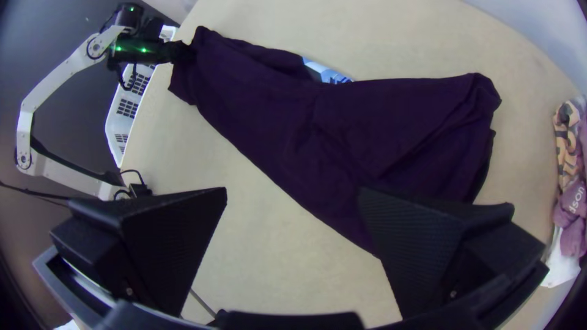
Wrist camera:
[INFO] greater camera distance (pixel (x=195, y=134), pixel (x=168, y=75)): pixel (x=168, y=75)
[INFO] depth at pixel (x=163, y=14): 44 inches
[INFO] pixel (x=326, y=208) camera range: 10 inches
